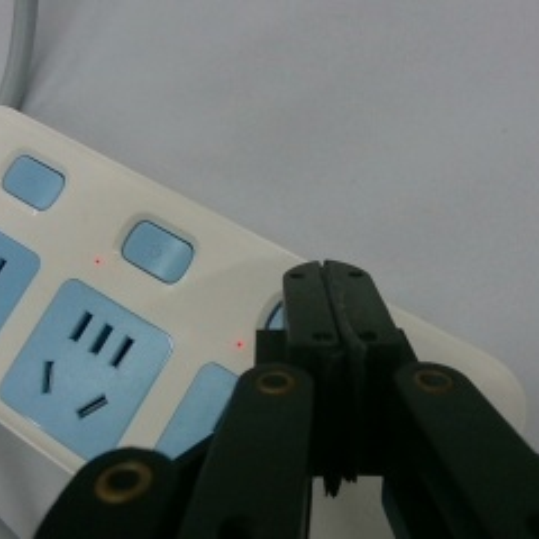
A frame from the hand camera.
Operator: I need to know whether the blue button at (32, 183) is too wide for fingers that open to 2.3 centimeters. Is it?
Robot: no
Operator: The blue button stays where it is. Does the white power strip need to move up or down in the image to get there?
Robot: up
